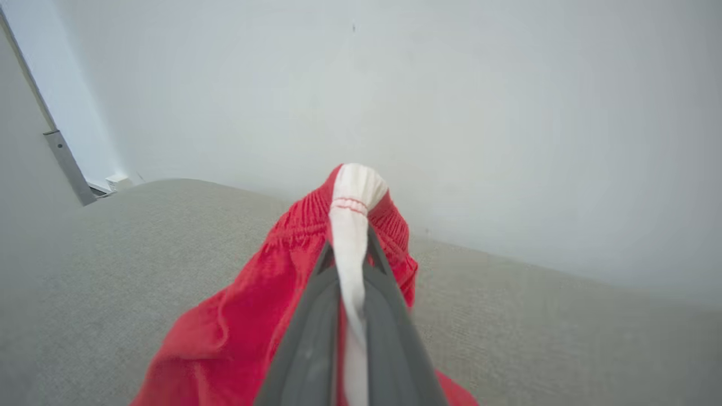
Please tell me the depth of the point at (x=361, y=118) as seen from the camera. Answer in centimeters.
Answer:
49.8 cm
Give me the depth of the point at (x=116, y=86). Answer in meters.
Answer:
0.768 m
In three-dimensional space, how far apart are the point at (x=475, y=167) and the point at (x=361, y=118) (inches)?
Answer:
8.4 in
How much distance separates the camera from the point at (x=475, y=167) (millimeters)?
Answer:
452 mm
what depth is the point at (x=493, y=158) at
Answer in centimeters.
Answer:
43.5 cm
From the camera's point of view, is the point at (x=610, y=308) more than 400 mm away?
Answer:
no
